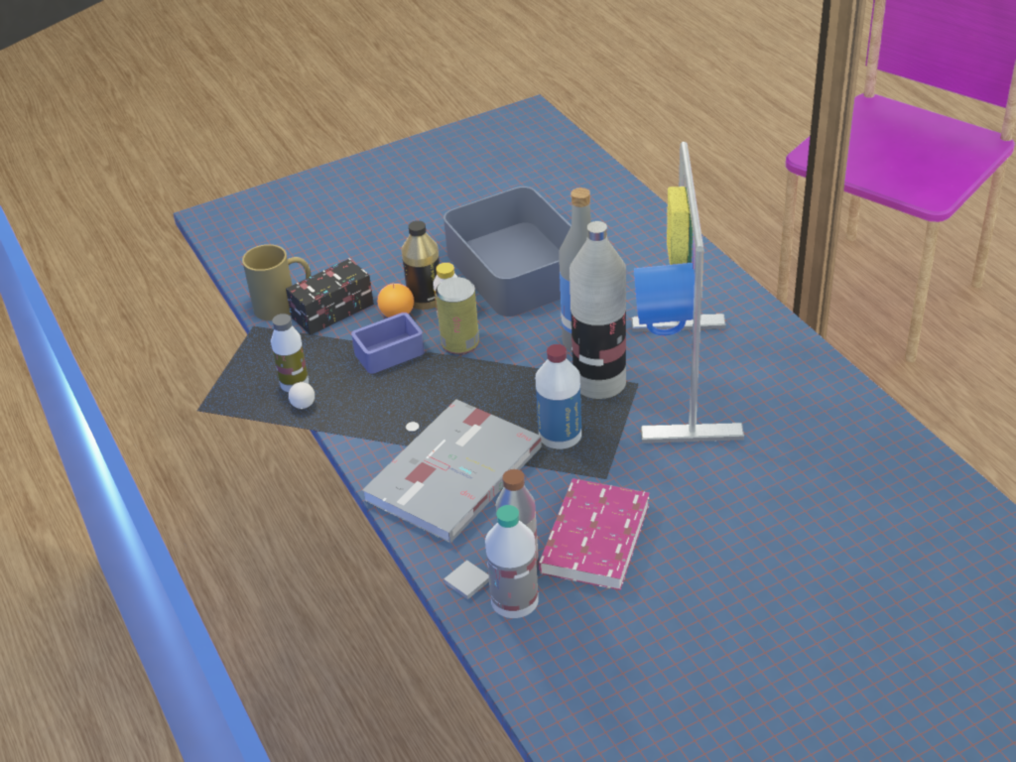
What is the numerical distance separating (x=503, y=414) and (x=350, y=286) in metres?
0.39

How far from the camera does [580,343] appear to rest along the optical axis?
7.437 feet

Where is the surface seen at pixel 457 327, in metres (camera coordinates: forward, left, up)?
(2.389, 0.084, 0.089)

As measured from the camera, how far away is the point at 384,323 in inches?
96.24

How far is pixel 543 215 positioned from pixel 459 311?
0.38 m

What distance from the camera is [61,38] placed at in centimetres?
525.0

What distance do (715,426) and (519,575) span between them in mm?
482

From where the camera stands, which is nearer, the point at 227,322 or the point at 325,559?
the point at 325,559

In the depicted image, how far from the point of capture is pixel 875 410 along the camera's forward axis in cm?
227.2

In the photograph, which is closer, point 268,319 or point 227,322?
point 268,319

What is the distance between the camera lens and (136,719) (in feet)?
9.59

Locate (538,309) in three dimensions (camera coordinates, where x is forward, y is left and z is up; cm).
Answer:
(251.7, -5.4, 12.7)

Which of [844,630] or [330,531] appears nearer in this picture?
[844,630]

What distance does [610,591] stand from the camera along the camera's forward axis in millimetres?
2019

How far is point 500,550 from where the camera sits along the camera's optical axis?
6.273 feet

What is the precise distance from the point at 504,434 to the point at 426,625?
95.2cm

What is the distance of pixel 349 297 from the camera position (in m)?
2.51

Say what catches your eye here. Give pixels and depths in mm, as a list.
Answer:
- bottle (559,400): 2176 mm
